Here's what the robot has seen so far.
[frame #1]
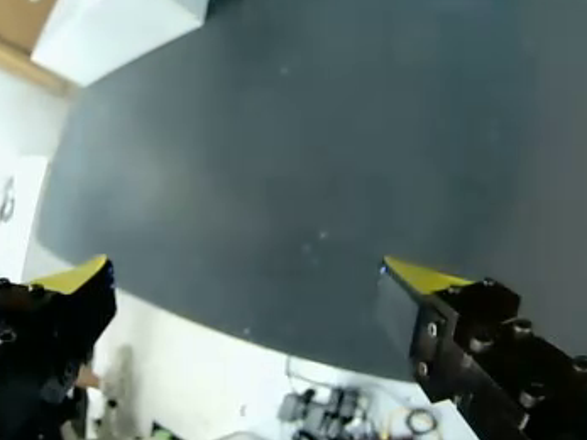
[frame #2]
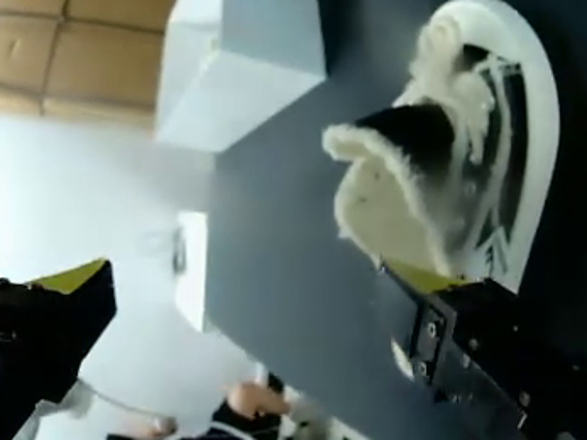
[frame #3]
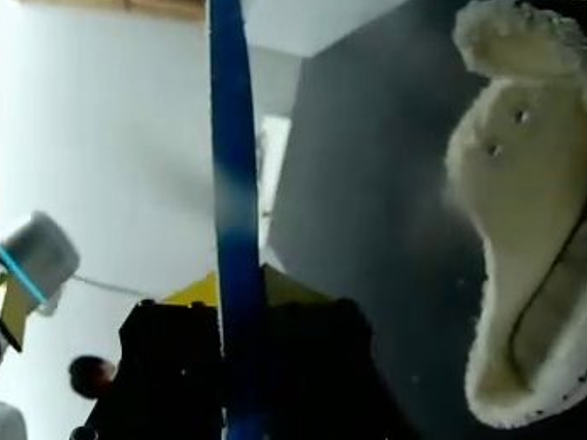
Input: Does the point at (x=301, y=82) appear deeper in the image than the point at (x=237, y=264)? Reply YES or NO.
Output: YES.
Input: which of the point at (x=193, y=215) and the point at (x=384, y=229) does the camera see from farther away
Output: The point at (x=193, y=215) is deeper.
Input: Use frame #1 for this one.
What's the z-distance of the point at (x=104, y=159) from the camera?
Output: Roughly 52.7 cm from the viewpoint.
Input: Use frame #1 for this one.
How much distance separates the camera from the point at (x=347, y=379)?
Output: It's 90.5 cm away.
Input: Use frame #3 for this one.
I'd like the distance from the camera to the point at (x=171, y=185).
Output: It's 143.9 cm away.
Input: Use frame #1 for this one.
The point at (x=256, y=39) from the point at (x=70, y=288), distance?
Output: Best guess: 40.1 cm.
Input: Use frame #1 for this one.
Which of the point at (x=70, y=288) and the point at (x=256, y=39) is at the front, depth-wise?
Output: The point at (x=70, y=288), by the look of it.
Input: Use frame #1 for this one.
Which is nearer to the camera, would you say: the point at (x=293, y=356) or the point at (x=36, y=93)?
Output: The point at (x=293, y=356) is in front.
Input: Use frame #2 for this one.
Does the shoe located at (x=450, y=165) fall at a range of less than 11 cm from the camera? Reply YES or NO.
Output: NO.
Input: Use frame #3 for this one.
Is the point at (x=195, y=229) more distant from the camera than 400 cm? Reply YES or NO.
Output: NO.
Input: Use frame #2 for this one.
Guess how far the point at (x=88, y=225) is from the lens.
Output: Somewhere near 133.5 cm.
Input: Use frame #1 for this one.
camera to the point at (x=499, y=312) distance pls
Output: About 7.5 cm.
